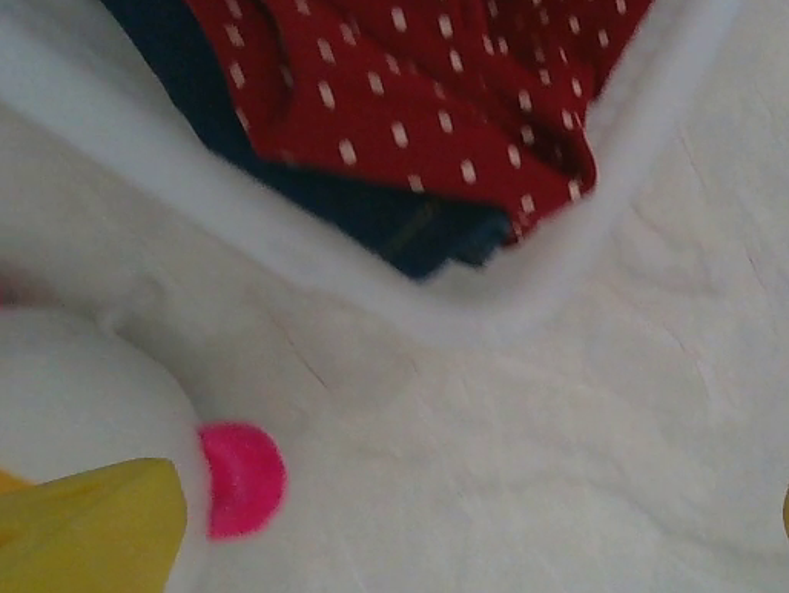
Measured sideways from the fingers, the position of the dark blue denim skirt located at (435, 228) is one centimetre to the left.
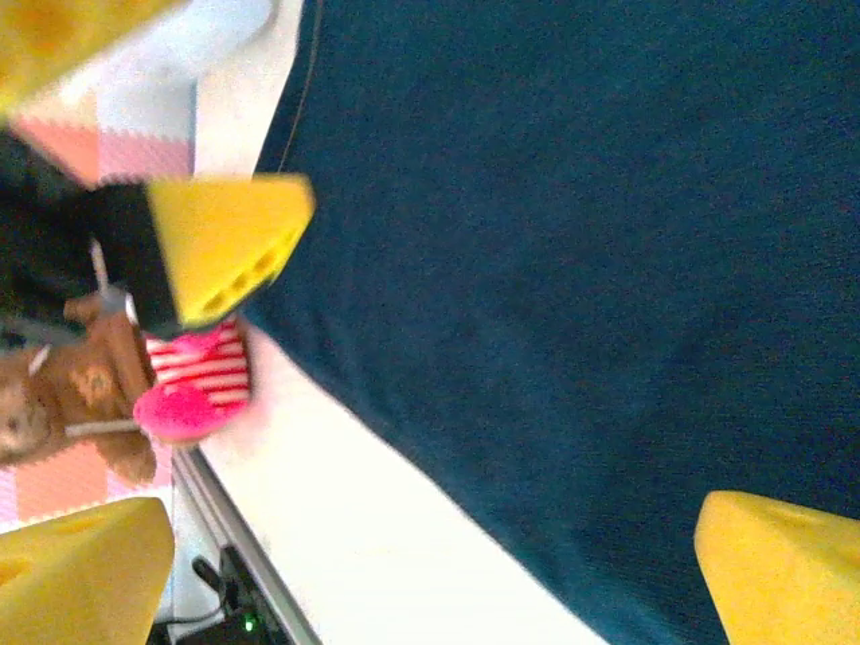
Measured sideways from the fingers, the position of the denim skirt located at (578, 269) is five centimetres to the right.
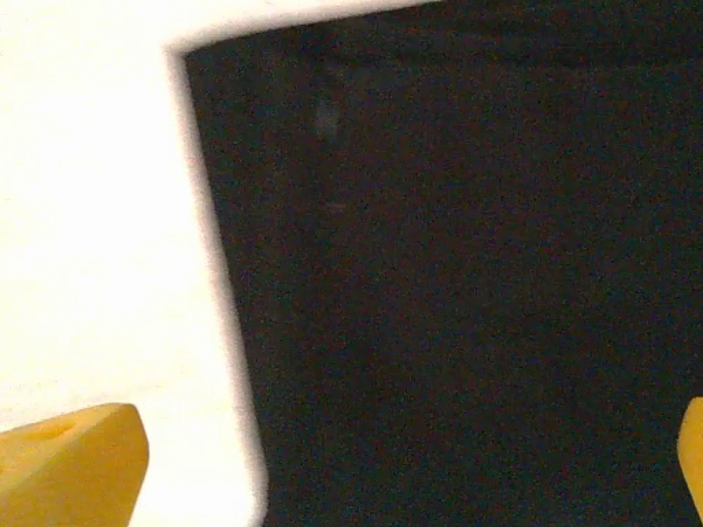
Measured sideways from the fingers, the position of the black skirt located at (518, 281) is four centimetres to the right.
